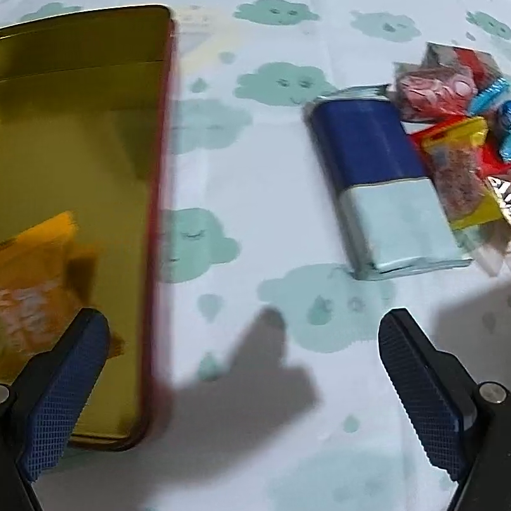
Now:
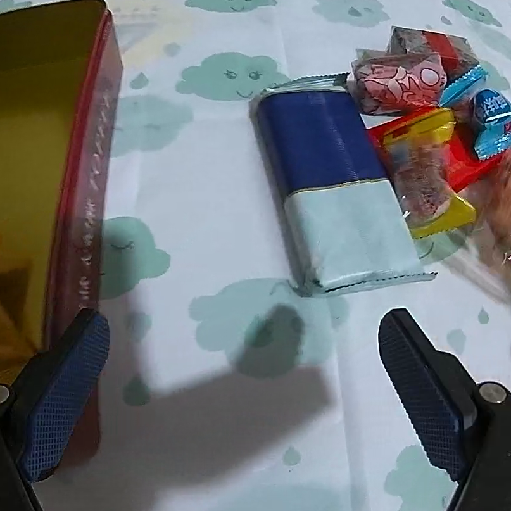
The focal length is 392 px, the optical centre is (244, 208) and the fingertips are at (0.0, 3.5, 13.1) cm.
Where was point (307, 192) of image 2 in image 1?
[360, 187]
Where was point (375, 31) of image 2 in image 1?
[408, 46]
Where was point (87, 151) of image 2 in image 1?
[164, 147]
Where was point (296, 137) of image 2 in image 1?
[348, 139]
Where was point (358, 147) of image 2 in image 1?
[401, 149]
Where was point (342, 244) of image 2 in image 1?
[393, 233]
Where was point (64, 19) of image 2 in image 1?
[129, 24]
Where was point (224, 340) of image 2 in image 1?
[289, 318]
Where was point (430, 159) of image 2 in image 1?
[468, 161]
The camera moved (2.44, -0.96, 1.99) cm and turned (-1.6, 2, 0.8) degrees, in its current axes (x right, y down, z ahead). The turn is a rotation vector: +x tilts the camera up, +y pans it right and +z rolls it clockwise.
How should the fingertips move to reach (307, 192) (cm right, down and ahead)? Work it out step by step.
Match in image 1: (360, 187)
Lens distortion: too large to triangulate
Estimated depth ~ 17.6 cm
Right of the camera = (x - centre x) * depth / focal length = (307 - 244) * 17.6 / 392 = 2.8 cm
Down from the camera = (y - centre y) * depth / focal length = (192 - 208) * 17.6 / 392 = -0.7 cm
Offset = (right, down, depth) - fingertips = (2.8, -0.7, 17.6) - (0.0, 3.5, 13.1) = (2.8, -4.2, 4.5) cm
Between the fingers? no
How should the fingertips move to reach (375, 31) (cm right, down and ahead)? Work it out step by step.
Match in image 1: (408, 46)
Lens distortion: too large to triangulate
Estimated depth ~ 26.4 cm
Right of the camera ~ 9.9 cm
Down from the camera ~ -13.5 cm
Offset = (right, down, depth) - fingertips = (9.9, -13.5, 26.4) - (0.0, 3.5, 13.1) = (9.9, -17.0, 13.3) cm
Between the fingers? no
